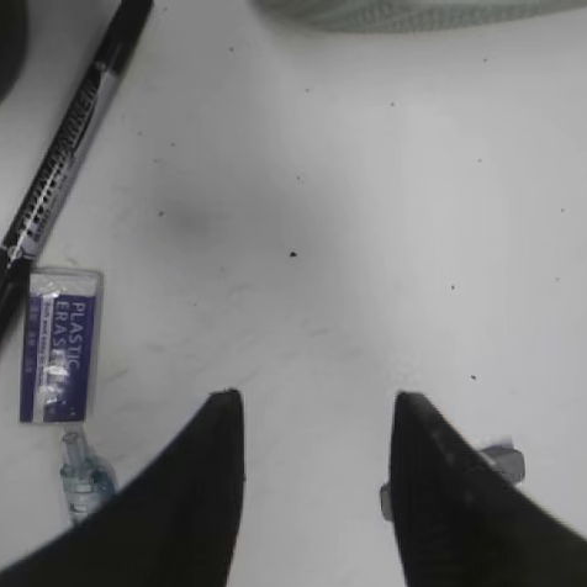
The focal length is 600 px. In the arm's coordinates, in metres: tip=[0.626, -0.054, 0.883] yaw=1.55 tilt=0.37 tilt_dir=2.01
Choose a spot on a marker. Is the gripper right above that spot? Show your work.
Marker: at (52, 196)
Spot straight below the gripper: (215, 310)
Offset right in the image ≈ -0.052 m
Offset up in the image ≈ 0.043 m
Image right, in the arm's axes = (cos(yaw), sin(yaw)) = (cos(1.55), sin(1.55)) = (0.021, 1.000)
Image up, in the arm's axes = (-sin(yaw), cos(yaw)) = (-1.000, 0.021)
Move = offset right × image right + offset up × image up = -0.052 × (0.021, 1.000) + 0.043 × (-1.000, 0.021) = (-0.044, -0.051) m
New position = tip + move = (0.626, -0.054) + (-0.044, -0.051) = (0.582, -0.105) m
Length of the move = √((-0.044)² + (-0.051)²) = 0.067 m
Lined up (within 0.02 m)? 0.067 ≥ 0.02, so no
